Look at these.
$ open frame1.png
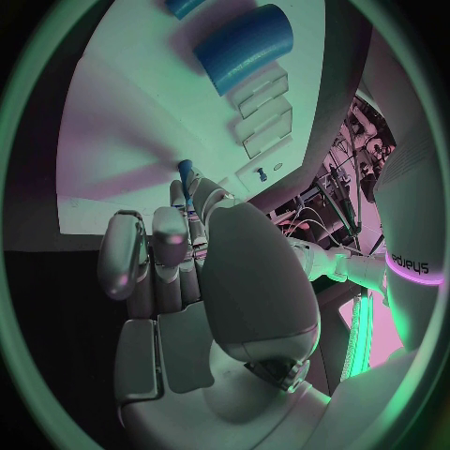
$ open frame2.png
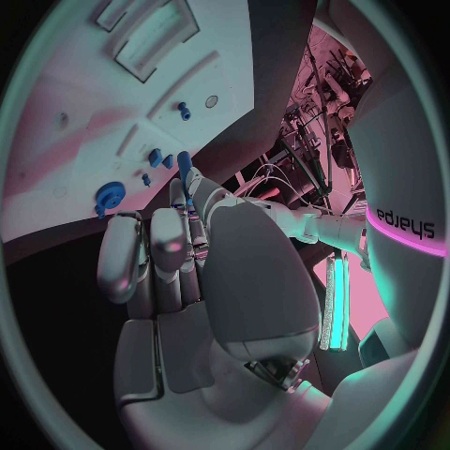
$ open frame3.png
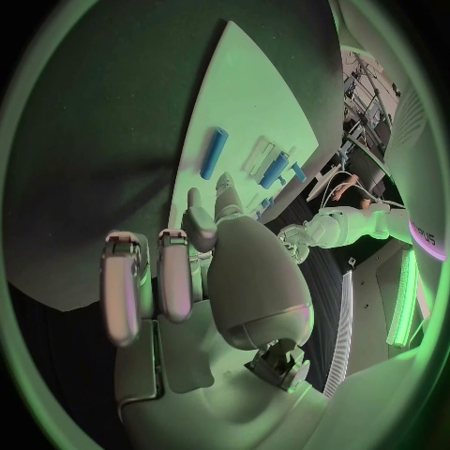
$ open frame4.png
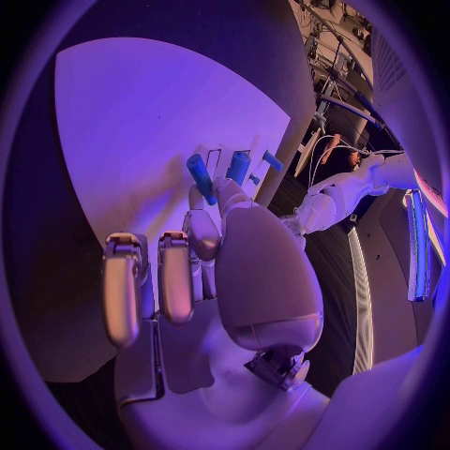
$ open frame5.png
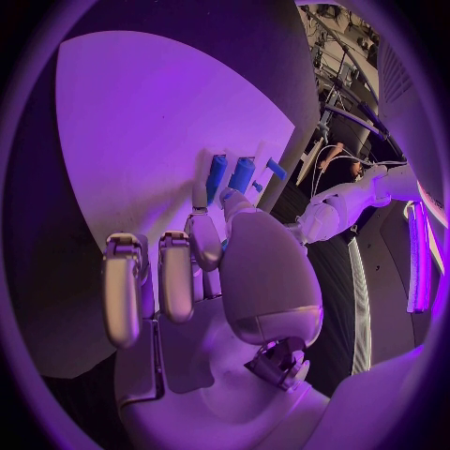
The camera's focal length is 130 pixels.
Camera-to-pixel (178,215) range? 14.5 cm or so.
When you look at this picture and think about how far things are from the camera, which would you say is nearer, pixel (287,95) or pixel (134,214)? Pixel (134,214) is closest.
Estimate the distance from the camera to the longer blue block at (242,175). It's roughly 14.5 cm from the lens.
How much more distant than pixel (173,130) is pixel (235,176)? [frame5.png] Depth difference is 6.5 cm.
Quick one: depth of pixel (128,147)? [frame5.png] Looks like 6.4 cm.
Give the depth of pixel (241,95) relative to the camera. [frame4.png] It's 11.5 cm away.
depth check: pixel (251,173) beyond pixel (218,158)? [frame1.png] Yes
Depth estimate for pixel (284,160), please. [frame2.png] The camera is 139.6 cm from pixel (284,160).
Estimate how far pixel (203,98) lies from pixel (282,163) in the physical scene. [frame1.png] Close to 21.5 cm.
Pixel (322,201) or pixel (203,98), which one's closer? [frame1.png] The closer one is pixel (203,98).
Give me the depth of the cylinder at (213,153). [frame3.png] Maybe 12.3 cm.
